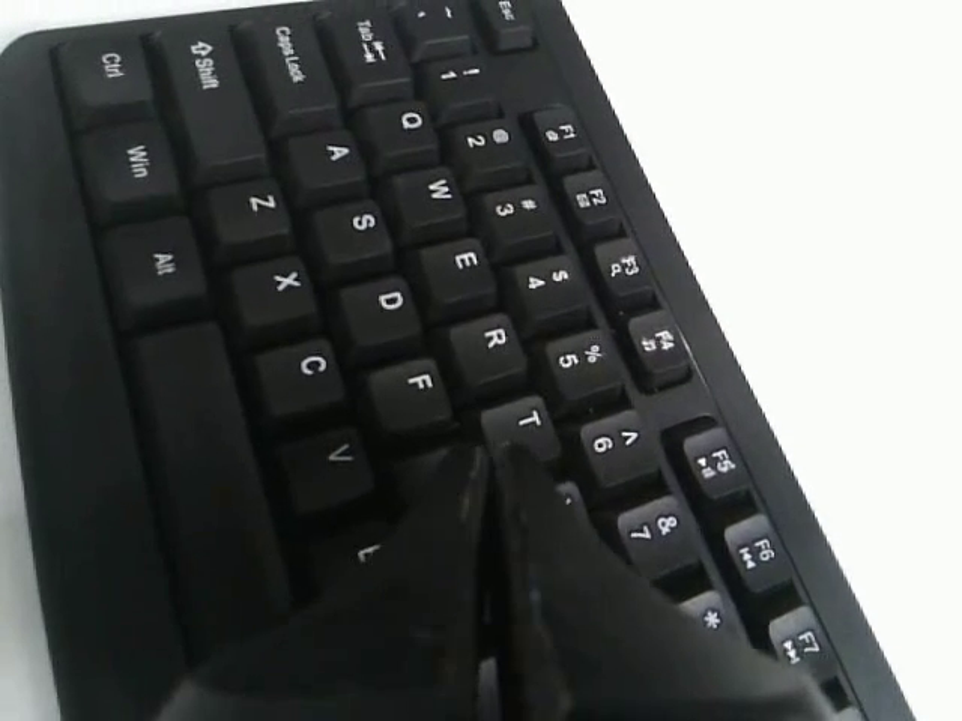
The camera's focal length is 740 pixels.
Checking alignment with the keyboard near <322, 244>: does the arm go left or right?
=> Left.
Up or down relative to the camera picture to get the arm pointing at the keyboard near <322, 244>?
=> Up.
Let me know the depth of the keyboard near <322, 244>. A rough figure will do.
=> 6 inches.
